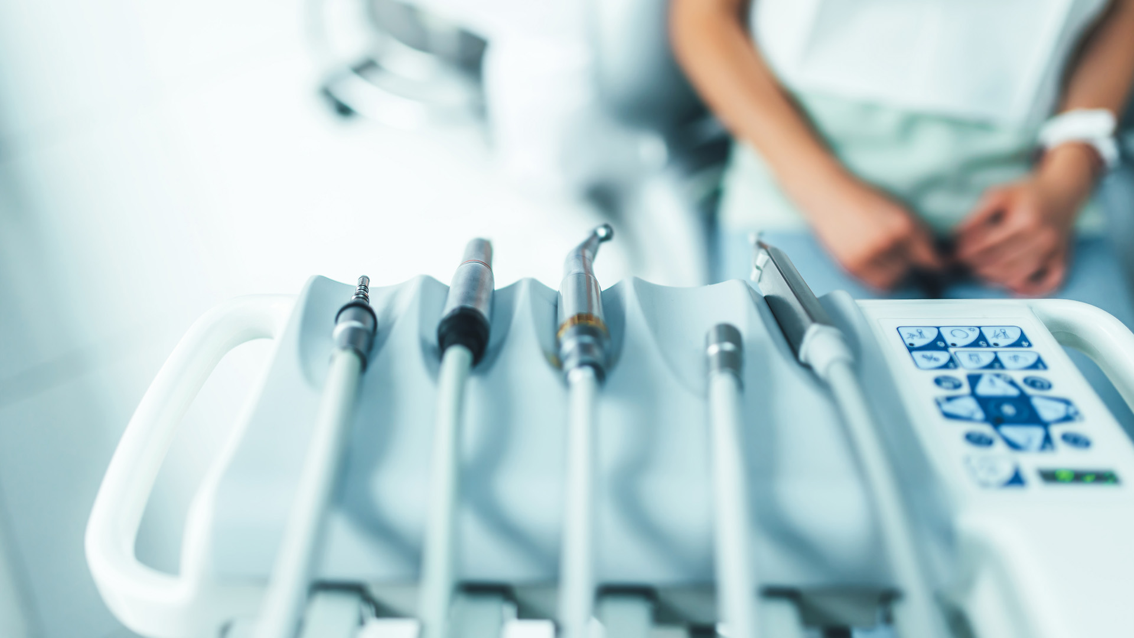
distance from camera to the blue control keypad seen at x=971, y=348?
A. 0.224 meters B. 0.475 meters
B
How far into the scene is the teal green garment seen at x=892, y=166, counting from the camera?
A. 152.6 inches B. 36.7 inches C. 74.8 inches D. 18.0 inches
B
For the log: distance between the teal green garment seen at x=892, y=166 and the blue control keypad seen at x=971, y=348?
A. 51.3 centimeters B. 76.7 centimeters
A
